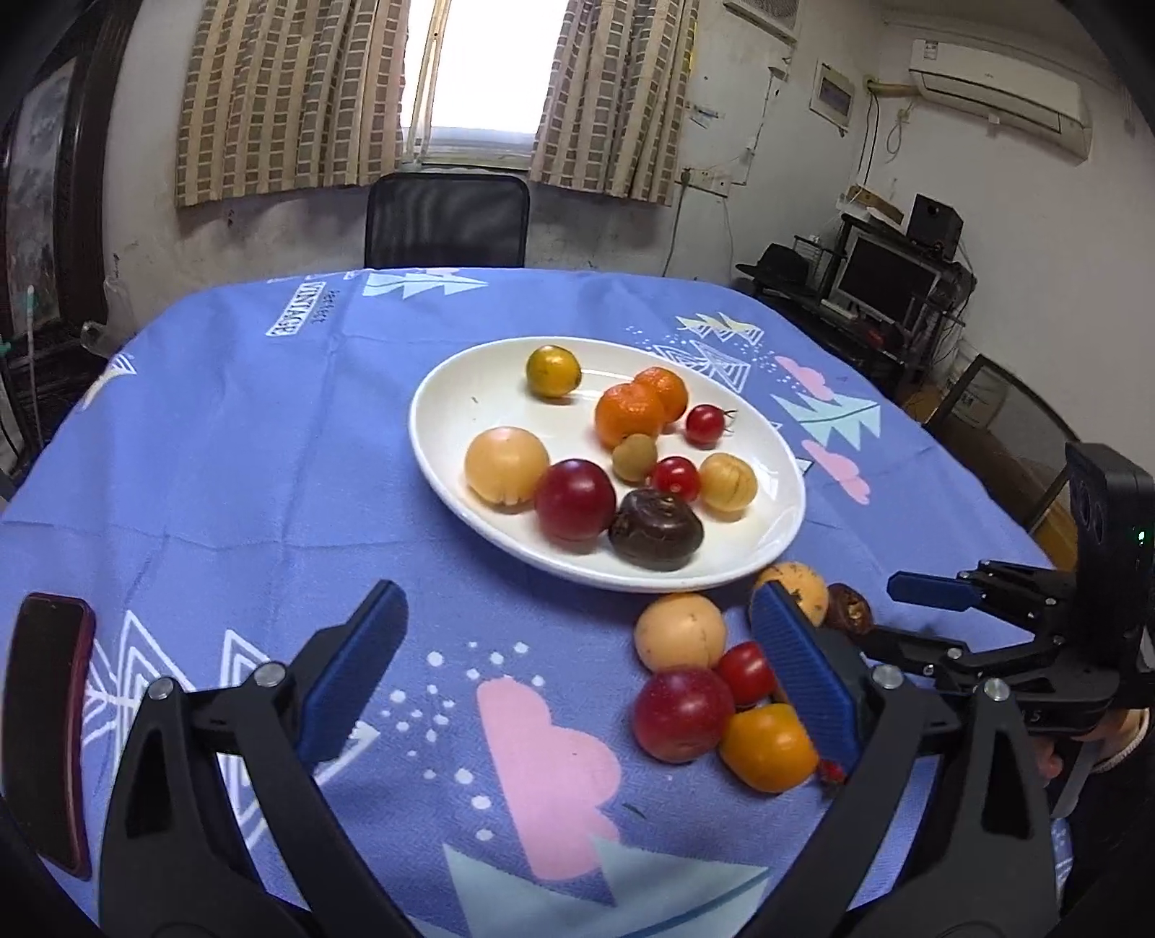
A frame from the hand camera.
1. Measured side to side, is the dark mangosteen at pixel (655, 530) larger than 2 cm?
yes
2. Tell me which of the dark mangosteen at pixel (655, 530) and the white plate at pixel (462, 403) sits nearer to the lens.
The dark mangosteen is nearer.
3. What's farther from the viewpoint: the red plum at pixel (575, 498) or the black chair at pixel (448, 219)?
The black chair, I'd say.
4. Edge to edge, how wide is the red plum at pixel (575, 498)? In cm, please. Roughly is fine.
I'd say 4 cm.
